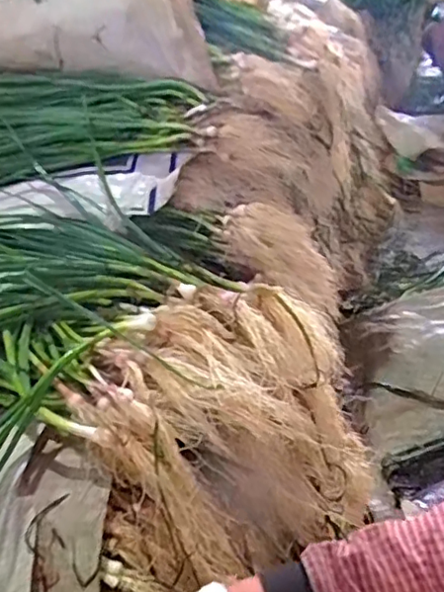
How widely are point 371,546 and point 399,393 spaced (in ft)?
2.534

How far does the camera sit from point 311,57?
0.895 m

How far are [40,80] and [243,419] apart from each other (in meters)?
0.634

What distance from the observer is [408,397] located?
3.498 feet

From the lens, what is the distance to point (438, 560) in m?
0.325

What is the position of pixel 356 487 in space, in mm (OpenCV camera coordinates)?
(172, 245, 766)

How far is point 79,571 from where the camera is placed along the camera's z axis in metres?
0.476

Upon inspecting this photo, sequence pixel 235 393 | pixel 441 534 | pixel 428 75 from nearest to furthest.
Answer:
pixel 441 534 < pixel 235 393 < pixel 428 75

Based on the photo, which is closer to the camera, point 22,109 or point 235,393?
point 235,393

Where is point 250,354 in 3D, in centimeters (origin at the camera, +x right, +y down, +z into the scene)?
(2.9, 5.9, 60.4)

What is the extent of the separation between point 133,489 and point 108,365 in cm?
11.8

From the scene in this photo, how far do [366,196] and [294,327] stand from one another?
107.4cm

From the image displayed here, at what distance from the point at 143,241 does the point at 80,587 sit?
1.479 feet

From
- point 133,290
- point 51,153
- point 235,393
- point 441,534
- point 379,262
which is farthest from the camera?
point 379,262

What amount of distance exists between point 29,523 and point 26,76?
0.689 m

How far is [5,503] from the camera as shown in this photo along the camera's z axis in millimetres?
510

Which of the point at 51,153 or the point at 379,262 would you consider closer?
the point at 51,153

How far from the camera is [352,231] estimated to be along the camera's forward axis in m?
1.476

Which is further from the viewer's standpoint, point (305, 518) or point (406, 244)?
point (406, 244)

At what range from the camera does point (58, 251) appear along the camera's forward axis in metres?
0.746

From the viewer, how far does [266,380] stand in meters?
0.592

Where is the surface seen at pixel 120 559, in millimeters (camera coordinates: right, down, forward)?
(-84, 218, 488)

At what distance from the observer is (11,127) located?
2.842ft
